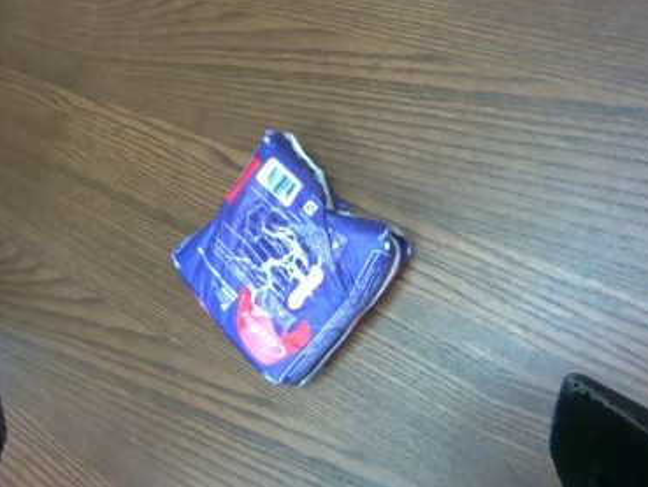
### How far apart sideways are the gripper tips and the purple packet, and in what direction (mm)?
Right: 8mm.

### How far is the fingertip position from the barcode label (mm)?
~295mm.

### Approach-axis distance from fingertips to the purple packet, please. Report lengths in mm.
~242mm.

